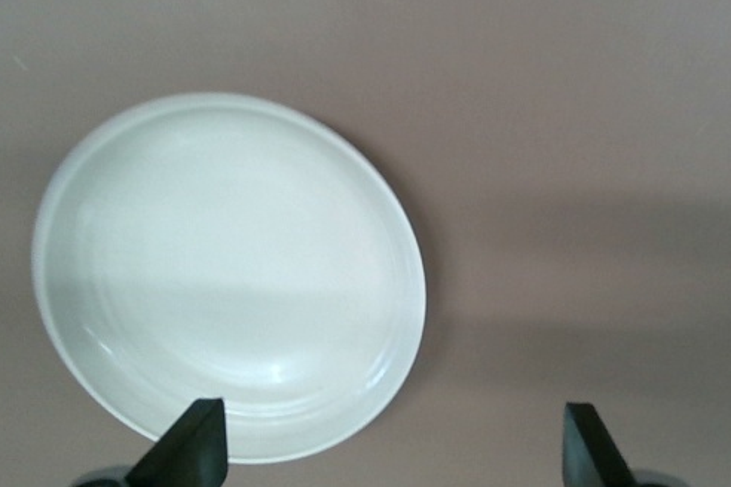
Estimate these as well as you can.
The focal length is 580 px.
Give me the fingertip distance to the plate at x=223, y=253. 7.2 inches
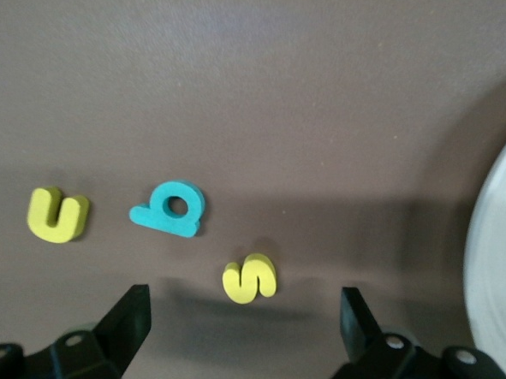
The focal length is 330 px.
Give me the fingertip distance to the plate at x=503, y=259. 4.8 inches
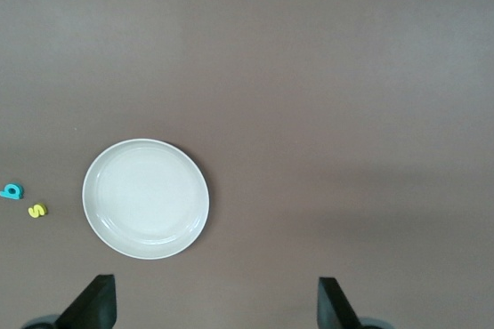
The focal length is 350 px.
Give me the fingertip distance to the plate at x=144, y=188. 16.6 inches
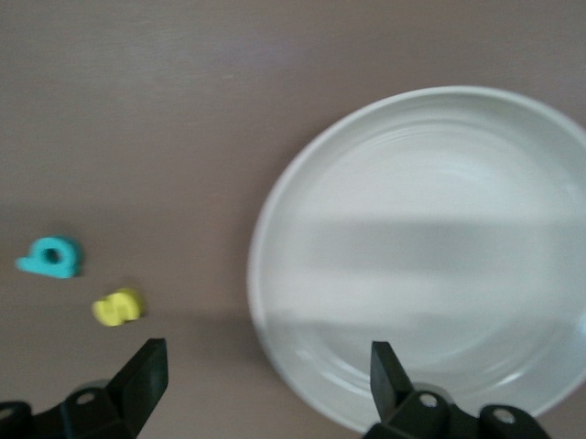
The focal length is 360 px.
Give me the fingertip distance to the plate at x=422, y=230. 4.3 inches
